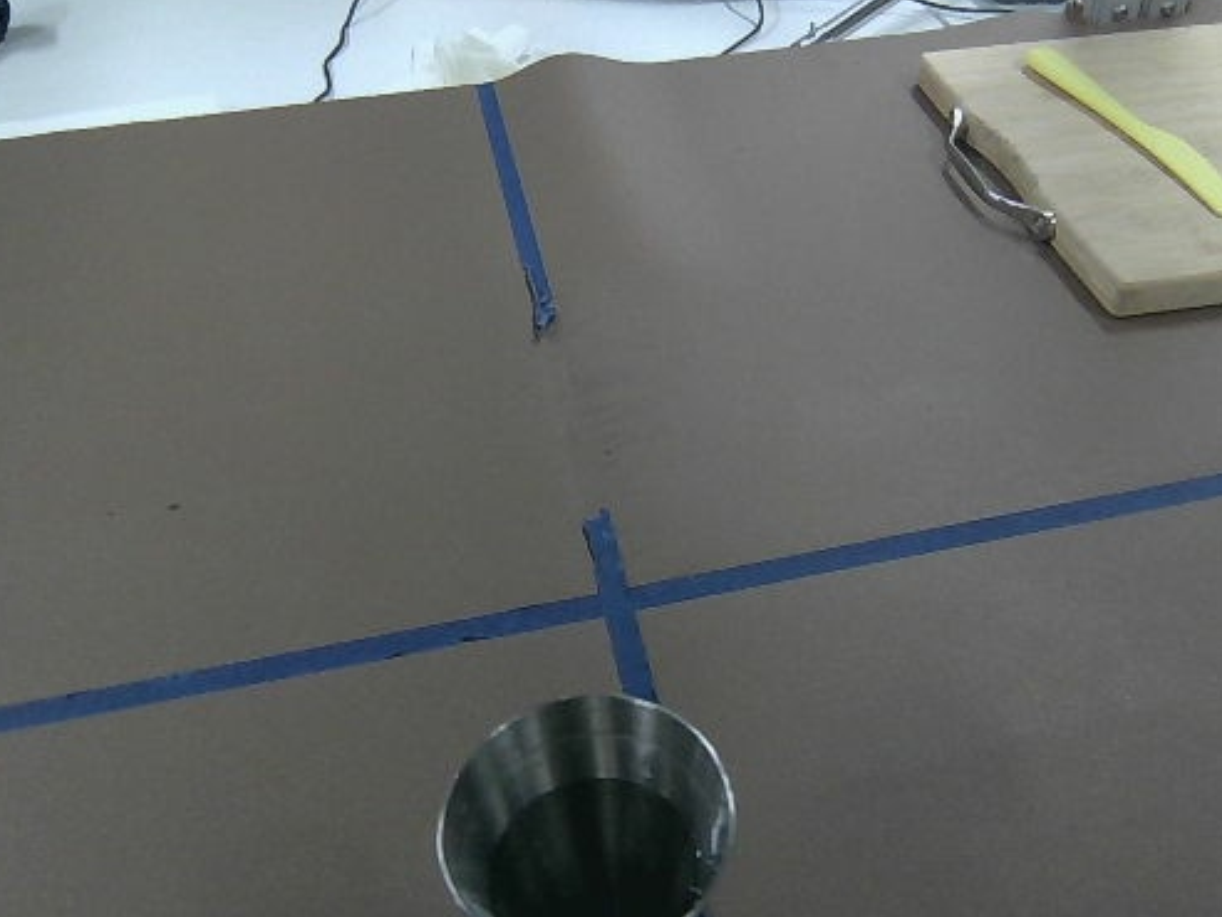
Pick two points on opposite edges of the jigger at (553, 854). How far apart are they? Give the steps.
Physical span ~ 4.7 cm
Edge pixels: (440, 829), (708, 890)
Span in the image = sqrt((708 - 440)**2 + (890 - 829)**2) = 275 px
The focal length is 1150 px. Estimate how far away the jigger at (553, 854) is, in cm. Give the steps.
Depth = focal length * physical span / span in the image = 1150 * 4.7 / 275 = 19.7 cm
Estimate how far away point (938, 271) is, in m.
0.51
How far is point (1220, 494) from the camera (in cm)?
40.3
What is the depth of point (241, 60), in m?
0.94
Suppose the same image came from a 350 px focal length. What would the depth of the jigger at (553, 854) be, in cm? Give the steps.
Depth = focal length * physical span / span in the image = 350 * 4.7 / 275 = 6.0 cm
